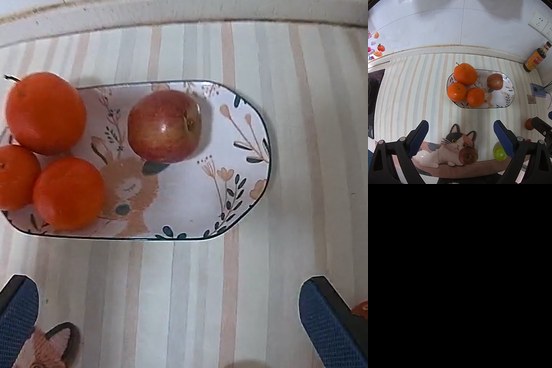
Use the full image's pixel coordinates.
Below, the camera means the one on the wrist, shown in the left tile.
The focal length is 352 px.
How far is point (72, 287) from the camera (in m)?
0.31
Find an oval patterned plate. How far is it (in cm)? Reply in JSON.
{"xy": [227, 189], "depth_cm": 31.6}
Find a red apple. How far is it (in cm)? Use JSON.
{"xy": [164, 125], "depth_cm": 28.6}
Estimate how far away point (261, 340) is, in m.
0.27
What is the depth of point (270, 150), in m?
0.30
